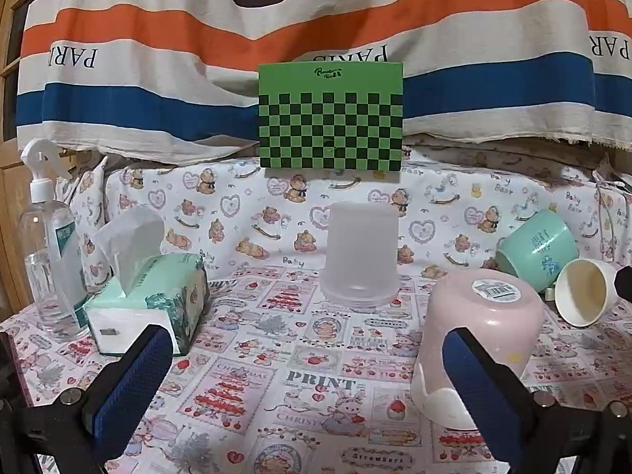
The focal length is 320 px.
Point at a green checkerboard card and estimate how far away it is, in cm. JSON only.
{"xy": [325, 114], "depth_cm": 36.1}
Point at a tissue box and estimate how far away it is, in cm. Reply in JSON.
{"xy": [169, 295], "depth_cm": 25.7}
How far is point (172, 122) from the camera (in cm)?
43.1
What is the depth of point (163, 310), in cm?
24.5
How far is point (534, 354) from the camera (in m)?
0.238
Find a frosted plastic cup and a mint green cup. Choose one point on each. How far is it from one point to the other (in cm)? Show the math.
Frosted plastic cup: pixel (359, 274), depth ≈ 35.3 cm
Mint green cup: pixel (536, 252), depth ≈ 30.8 cm
Difference across the image ≈ 21.4 cm
Depth difference = 35.3 − 30.8 = 4.5 cm
Total distance = √(difference across the image² + depth difference²) = √(21.4² + 4.5²) = 21.9 cm
